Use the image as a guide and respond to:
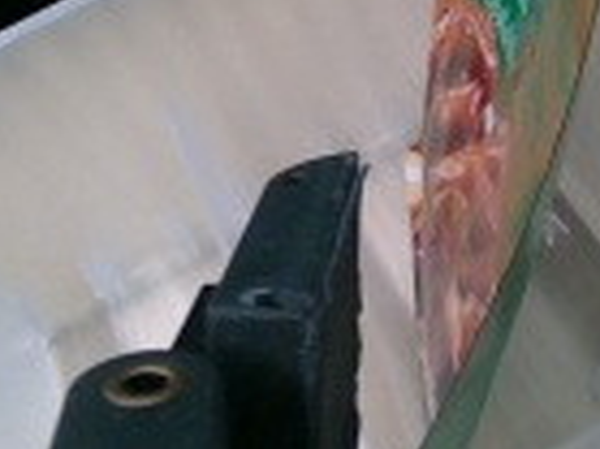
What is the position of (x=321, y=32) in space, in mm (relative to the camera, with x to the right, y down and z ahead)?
(7, -54, 262)

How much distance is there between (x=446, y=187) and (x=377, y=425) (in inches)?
3.36

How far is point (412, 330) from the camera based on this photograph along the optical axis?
25.8cm

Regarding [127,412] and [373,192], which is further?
[373,192]

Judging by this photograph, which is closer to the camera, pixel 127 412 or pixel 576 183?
pixel 127 412

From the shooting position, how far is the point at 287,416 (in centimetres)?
7.5

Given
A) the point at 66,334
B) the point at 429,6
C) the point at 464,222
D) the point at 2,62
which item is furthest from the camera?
the point at 66,334

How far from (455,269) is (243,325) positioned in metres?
0.10

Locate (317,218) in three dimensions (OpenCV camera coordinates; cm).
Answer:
(0.2, -0.1, 9.0)

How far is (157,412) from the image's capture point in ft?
0.23

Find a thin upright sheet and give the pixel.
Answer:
(520, 49)

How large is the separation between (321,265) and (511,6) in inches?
3.63

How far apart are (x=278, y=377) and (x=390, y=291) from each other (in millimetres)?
194

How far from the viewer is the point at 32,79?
244 millimetres

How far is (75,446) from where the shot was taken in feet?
0.22

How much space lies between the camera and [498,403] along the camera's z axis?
23.8 cm

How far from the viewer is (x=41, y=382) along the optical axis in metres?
0.29

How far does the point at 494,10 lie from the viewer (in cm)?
16.5
